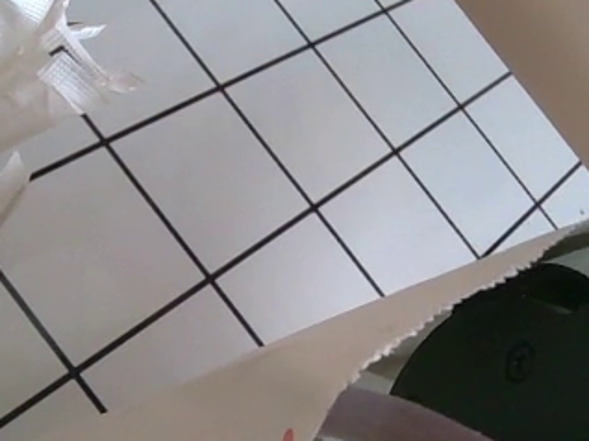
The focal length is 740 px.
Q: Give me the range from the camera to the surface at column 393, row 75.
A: Judging by eye, the surface at column 393, row 75 is 594 millimetres from the camera.
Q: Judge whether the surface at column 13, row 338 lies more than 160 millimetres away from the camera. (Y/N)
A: Y
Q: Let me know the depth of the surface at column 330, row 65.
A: Looking through the camera, the surface at column 330, row 65 is about 559 millimetres away.
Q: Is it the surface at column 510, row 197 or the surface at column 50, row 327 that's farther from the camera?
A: Out of the surface at column 510, row 197 and the surface at column 50, row 327, the one further from the camera is the surface at column 510, row 197.
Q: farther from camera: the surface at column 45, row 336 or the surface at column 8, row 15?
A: Between the surface at column 8, row 15 and the surface at column 45, row 336, the one that lies farther from the camera is the surface at column 45, row 336.
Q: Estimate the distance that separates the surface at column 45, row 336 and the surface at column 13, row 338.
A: Measured point to point, the surface at column 45, row 336 and the surface at column 13, row 338 are 16 millimetres apart.
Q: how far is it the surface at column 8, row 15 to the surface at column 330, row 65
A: The real-world distance between the surface at column 8, row 15 and the surface at column 330, row 65 is approximately 425 millimetres.
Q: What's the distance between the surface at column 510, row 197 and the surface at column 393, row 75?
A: distance from the surface at column 510, row 197 to the surface at column 393, row 75 is roughly 133 millimetres
